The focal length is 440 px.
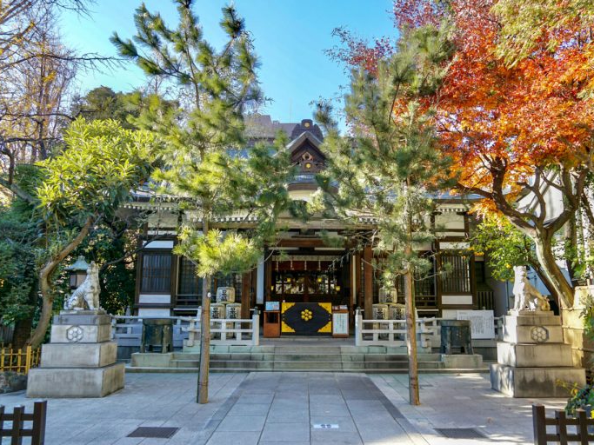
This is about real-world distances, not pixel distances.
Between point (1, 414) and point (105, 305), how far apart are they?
510 inches

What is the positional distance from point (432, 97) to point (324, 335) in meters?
8.25

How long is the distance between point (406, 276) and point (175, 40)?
5835 millimetres

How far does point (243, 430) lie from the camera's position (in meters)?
5.93

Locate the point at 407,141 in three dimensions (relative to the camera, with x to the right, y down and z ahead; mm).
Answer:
(1849, -1360, 7289)

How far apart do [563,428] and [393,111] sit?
5.92 meters

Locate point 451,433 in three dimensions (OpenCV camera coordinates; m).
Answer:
(2.06, 2.80, 5.77)

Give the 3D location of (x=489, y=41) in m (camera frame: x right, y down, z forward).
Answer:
(3.57, -3.36, 8.04)

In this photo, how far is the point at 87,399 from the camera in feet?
26.4

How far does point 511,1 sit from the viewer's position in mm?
6391

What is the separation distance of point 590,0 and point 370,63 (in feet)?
14.0

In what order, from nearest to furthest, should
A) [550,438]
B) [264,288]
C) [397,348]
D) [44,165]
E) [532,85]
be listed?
[550,438], [532,85], [44,165], [397,348], [264,288]

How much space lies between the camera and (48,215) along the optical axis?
1033cm

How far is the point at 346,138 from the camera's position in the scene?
781cm

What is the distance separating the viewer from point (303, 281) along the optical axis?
1613 centimetres

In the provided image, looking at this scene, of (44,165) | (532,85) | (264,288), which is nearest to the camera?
(532,85)

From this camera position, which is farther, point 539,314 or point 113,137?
point 113,137

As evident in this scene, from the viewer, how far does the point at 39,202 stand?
11367 mm

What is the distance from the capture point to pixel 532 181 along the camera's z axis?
14.6 metres

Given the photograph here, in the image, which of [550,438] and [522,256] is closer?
[550,438]

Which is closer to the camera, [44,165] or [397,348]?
[44,165]

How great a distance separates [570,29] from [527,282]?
4704mm

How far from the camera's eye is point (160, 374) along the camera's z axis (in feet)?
36.0
